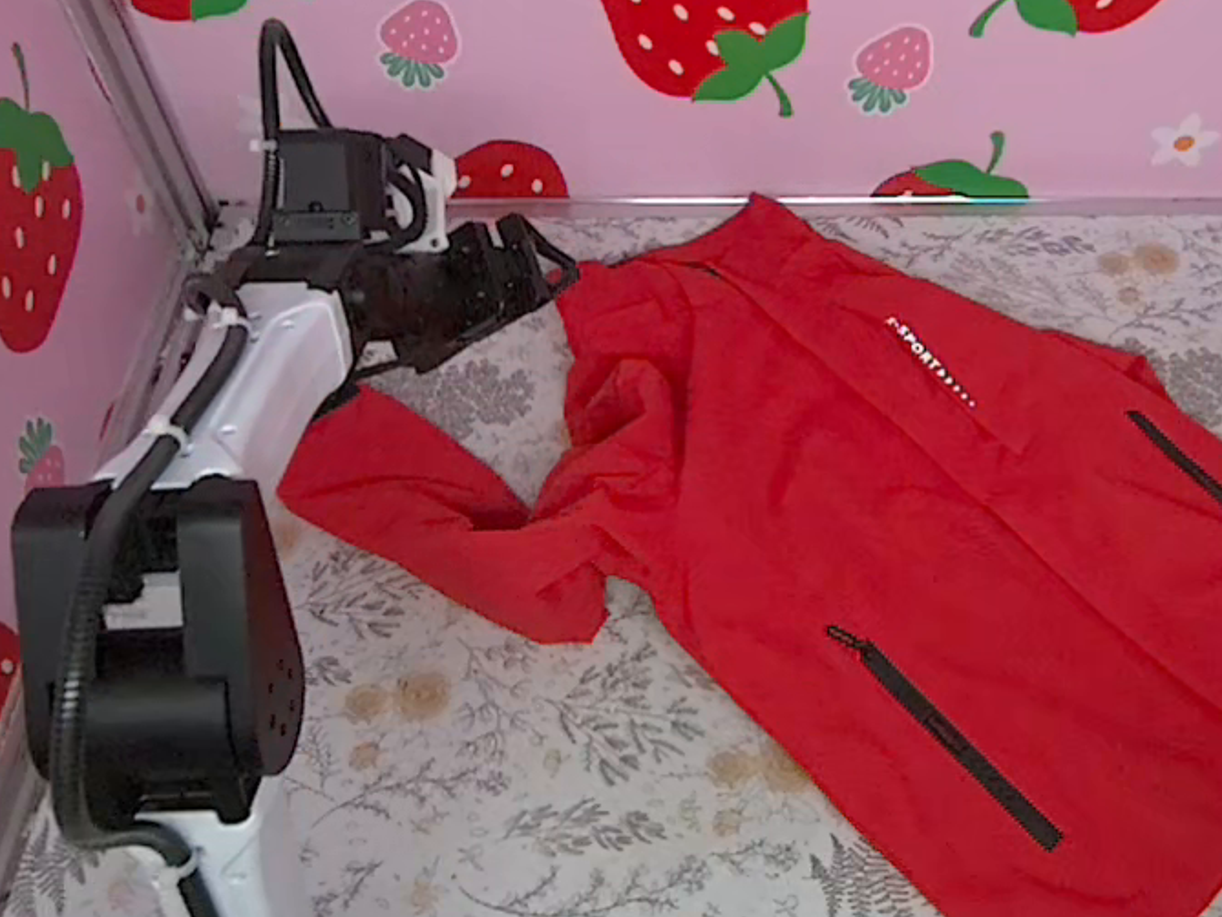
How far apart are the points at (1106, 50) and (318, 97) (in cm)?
65.3
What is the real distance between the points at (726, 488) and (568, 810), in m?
0.248
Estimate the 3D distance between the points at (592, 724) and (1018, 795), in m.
0.291
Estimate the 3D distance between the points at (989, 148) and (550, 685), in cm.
62.4
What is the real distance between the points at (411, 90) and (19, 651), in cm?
73.7
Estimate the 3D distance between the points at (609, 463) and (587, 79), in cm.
38.4
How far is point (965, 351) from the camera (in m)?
1.045
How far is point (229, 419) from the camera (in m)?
0.583
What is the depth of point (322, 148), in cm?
76.9
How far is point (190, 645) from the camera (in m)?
0.522
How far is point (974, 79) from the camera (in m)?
1.168
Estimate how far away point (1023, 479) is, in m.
0.977
